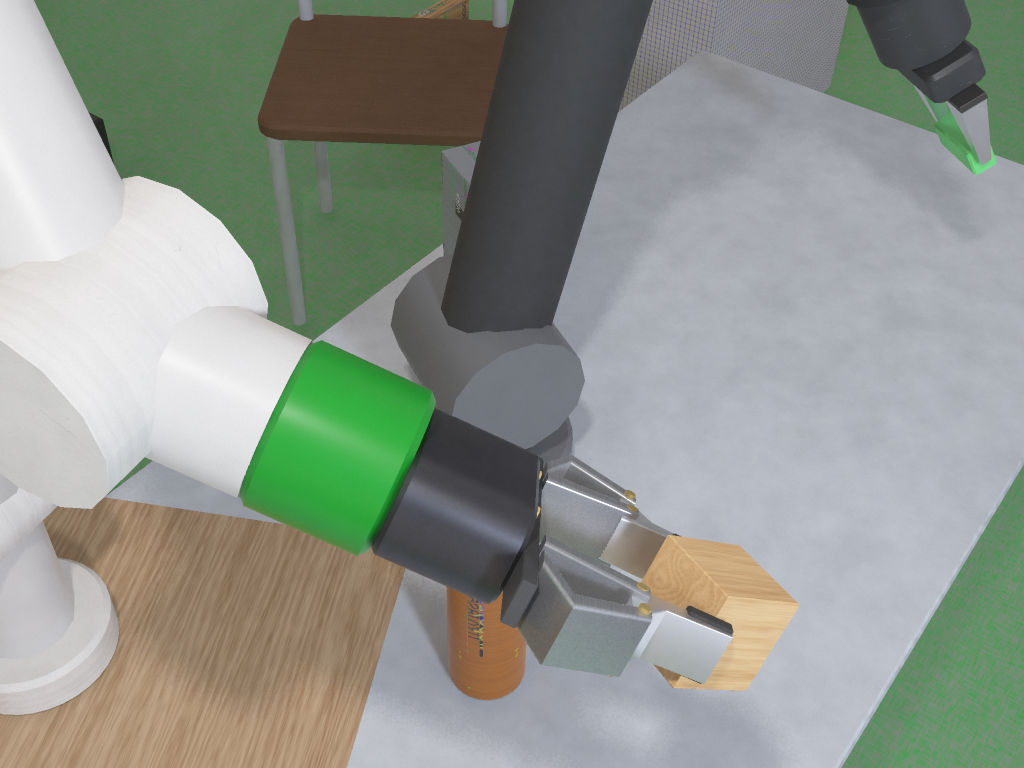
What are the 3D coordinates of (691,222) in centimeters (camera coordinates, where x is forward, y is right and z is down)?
(121.5, 18.3, -16.4)

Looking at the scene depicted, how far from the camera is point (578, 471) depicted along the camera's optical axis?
1.659 feet

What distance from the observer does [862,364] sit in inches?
41.96

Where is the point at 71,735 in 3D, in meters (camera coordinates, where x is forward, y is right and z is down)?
(0.788, -0.291, 0.232)

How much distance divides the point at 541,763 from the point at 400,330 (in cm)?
32.8

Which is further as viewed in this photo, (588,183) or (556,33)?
(588,183)

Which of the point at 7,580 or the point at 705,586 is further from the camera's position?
the point at 7,580

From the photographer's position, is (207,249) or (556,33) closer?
(207,249)

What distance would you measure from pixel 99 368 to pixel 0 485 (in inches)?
13.23

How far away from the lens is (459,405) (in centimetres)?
83.0

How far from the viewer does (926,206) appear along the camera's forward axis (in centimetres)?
124.3

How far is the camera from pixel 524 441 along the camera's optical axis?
88.7 centimetres

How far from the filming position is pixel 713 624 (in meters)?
0.426

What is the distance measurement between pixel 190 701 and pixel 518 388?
309mm

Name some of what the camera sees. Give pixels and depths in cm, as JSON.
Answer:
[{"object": "block", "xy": [725, 598], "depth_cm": 42.9}]

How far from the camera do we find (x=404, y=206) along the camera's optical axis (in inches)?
105.55

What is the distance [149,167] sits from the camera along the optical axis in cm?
277.1

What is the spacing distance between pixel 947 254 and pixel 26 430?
99.2 cm
